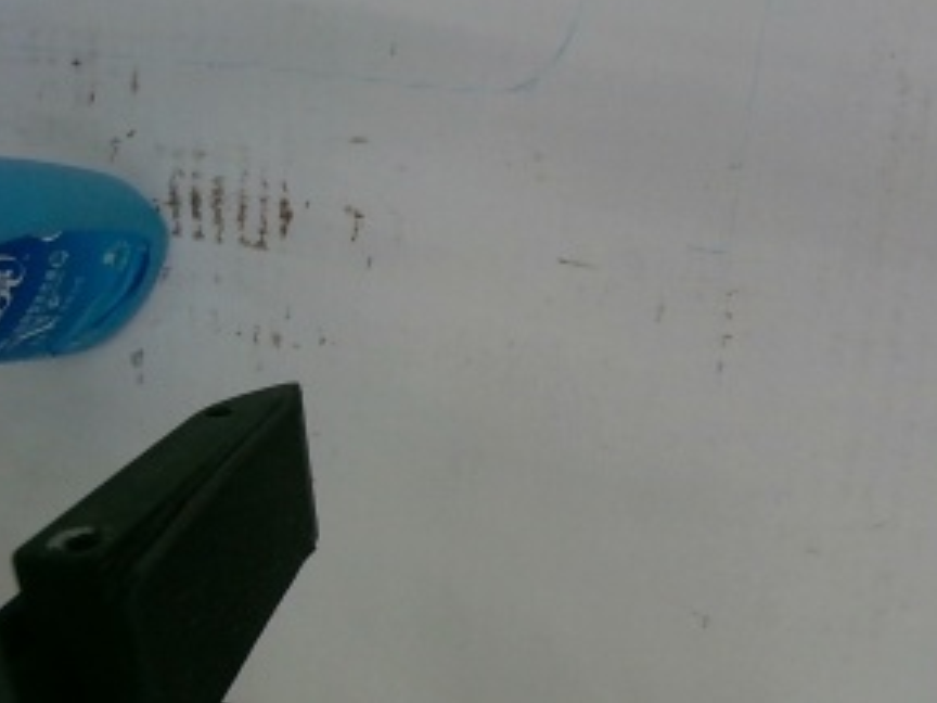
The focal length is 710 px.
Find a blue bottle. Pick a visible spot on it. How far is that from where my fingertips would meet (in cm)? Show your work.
Where the fingertips would meet: at (624, 411), depth ≈ 11.2 cm
Blue bottle: at (21, 242), depth ≈ 25.3 cm
Ahead = object depth - fingertip depth = 25.3 - 11.2 = 14.1 cm
Right of the fingertips ≈ -20.6 cm
Down from the fingertips ≈ -5.3 cm
Distance = sqrt(ahead^2 + right^2 + down^2) = sqrt(14.1^2 + (-20.6)^2 + (-5.3)^2) = 25.5 cm
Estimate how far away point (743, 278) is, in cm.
27.6
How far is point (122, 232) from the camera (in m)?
0.29
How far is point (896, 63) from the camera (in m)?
0.26
